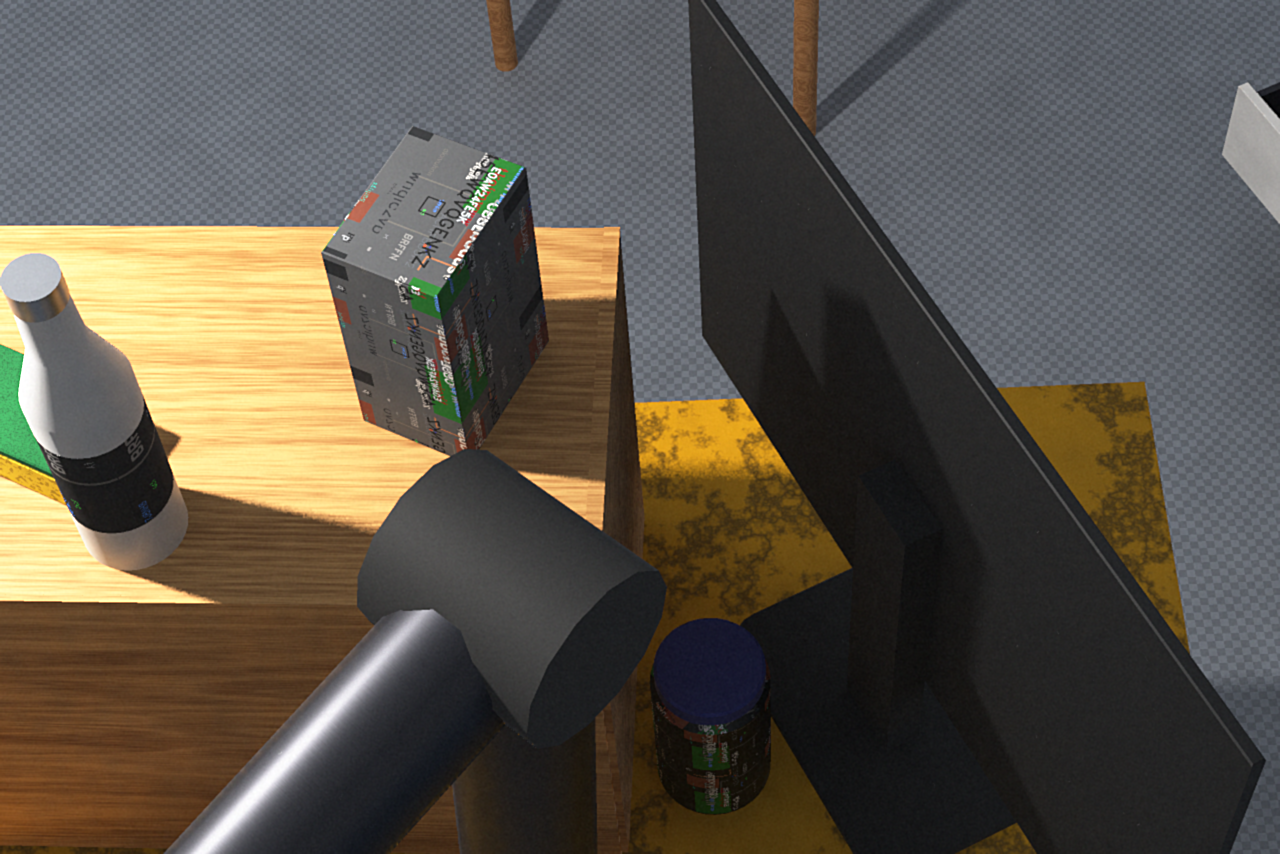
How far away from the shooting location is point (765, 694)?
1.51m

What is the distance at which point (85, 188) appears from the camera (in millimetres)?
2835

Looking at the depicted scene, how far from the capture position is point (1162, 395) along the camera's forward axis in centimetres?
259.9

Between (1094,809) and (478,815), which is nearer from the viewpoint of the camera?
(478,815)

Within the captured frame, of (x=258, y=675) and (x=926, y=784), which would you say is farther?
(x=926, y=784)

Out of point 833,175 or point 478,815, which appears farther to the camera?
point 833,175

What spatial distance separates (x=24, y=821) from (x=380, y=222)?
1.829 ft

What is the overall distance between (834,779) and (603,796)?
179 mm

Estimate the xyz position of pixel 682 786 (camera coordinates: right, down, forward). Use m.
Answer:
(0.028, 0.237, 1.573)

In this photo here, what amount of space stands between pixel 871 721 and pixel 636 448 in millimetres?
245

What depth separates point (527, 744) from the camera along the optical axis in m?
1.14

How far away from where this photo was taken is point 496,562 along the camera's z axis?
41.56 inches

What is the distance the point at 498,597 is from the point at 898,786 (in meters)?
0.62

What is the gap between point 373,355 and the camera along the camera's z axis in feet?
4.32

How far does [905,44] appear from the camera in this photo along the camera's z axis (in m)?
2.90

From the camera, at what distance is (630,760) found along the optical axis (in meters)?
1.60

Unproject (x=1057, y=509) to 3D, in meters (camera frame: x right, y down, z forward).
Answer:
(0.213, 0.042, 1.216)
